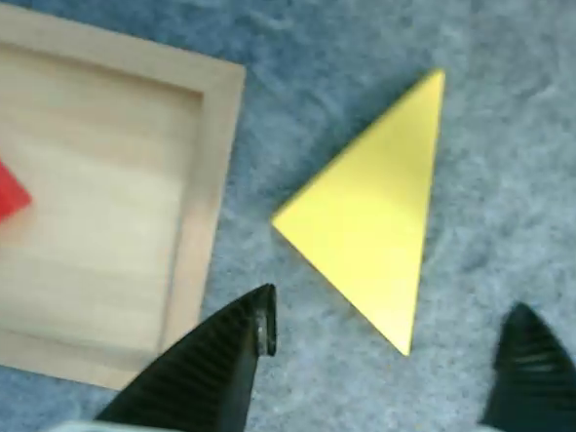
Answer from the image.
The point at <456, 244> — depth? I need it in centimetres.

14.9 centimetres

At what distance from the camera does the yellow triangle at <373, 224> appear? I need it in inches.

5.5 inches

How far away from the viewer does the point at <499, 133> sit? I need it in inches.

5.4 inches

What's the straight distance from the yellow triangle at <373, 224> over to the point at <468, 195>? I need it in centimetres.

3.4 centimetres

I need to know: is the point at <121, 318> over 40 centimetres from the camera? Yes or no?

No

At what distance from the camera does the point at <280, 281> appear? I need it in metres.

0.157 metres

